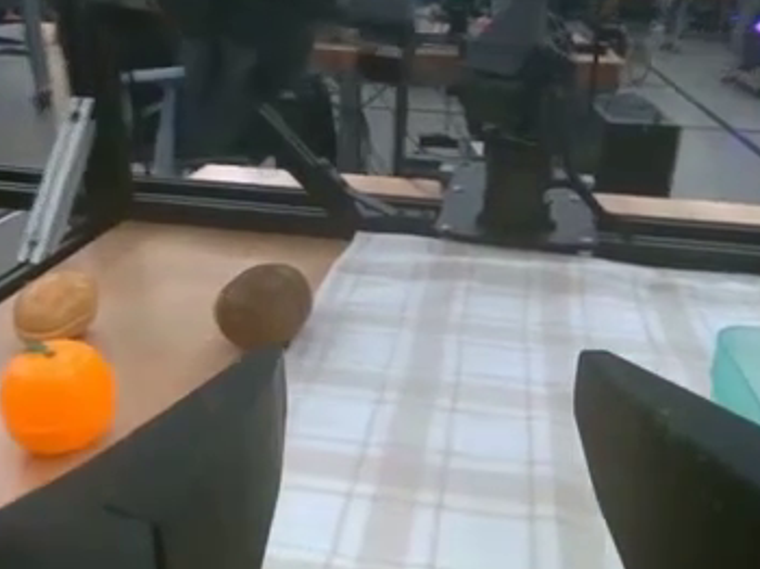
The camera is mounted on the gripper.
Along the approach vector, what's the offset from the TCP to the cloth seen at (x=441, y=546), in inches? 5.3 inches
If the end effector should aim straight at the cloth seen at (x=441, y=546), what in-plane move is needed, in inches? right 0.9 inches, then down 5.8 inches
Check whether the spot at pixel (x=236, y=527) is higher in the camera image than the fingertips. no
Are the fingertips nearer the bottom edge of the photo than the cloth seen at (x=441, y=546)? no
